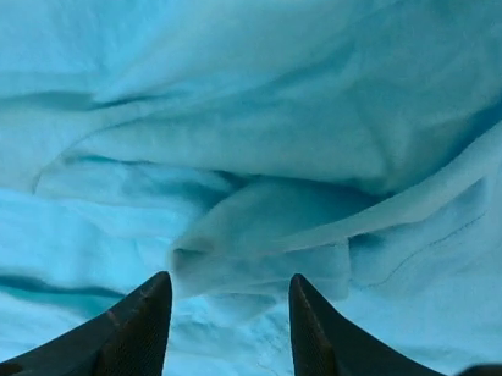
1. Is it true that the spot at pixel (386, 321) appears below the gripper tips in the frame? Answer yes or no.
Yes.
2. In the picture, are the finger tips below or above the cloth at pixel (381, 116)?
Below.
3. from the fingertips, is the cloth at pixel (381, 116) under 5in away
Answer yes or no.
Yes.
